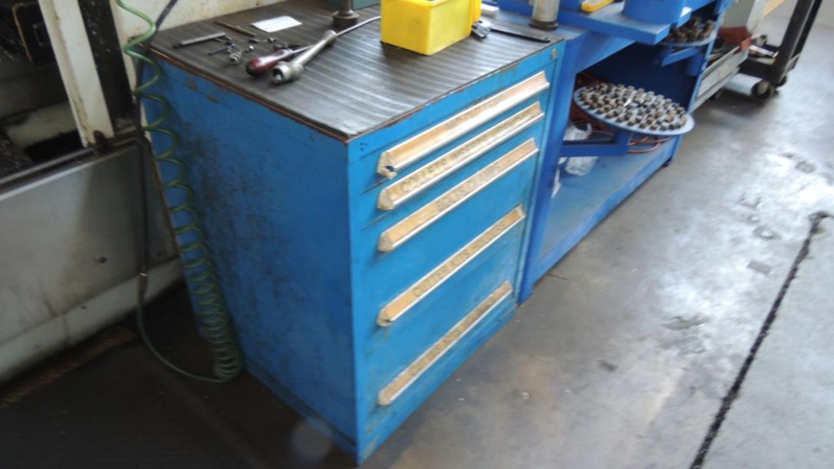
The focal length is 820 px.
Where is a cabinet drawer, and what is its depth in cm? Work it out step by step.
Position in the image: (447, 170)
Opposite edges: (354, 223), (537, 116)
Span in the image = sqrt((537 - 354)^2 + (223 - 116)^2) = 212 px
Actual span: about 51.1 cm
Distance from the camera = focal length * actual span / span in the image = 820 * 51.1 / 212 = 197.7 cm
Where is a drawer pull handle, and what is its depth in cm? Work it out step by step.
Position in the image: (458, 125)
Opposite edges: (376, 170), (546, 77)
Span in the image = sqrt((546 - 376)^2 + (170 - 77)^2) = 194 px
Actual span: about 45.9 cm
Distance from the camera = focal length * actual span / span in the image = 820 * 45.9 / 194 = 194.0 cm
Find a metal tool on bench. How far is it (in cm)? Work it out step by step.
Position in the image: (299, 60)
Opposite edges: (253, 75), (378, 18)
Span in the image = sqrt((378 - 253)^2 + (75 - 18)^2) = 137 px
Actual span: about 31.6 cm
Distance from the camera = focal length * actual span / span in the image = 820 * 31.6 / 137 = 189.1 cm
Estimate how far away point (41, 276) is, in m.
2.357
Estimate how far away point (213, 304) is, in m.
2.362
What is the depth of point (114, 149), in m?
2.330
